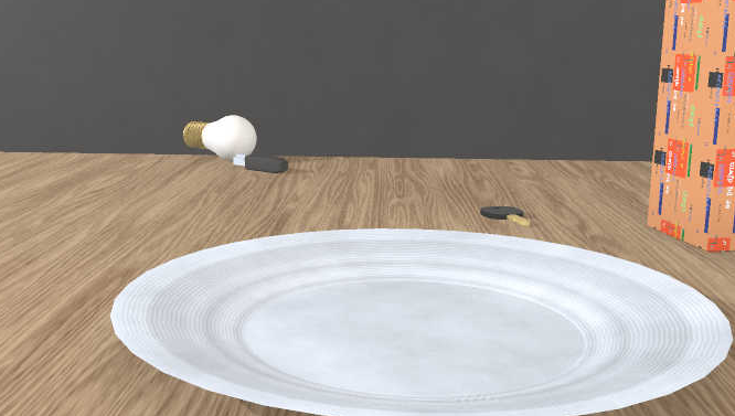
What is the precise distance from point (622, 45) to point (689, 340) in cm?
93.1

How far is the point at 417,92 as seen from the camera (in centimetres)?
118.8

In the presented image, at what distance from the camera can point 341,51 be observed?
1179mm

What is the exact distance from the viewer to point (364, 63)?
1181 mm

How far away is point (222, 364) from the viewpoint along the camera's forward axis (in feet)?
0.94

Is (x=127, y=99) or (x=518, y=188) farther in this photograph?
(x=127, y=99)

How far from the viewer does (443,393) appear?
285 mm

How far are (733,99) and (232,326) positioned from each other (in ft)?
1.01

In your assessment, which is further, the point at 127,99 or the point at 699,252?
the point at 127,99

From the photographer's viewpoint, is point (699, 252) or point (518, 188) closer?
point (699, 252)

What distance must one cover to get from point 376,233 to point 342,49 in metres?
0.76

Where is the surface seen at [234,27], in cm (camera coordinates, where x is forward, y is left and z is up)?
(117.6, 18.3, 24.8)

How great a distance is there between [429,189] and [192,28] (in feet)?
2.04

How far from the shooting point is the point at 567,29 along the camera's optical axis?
1166 mm

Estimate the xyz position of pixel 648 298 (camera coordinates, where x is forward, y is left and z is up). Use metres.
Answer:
(0.359, -0.116, -0.037)

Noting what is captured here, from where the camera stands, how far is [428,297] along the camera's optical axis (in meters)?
0.39

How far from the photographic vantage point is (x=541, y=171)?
77.5 cm

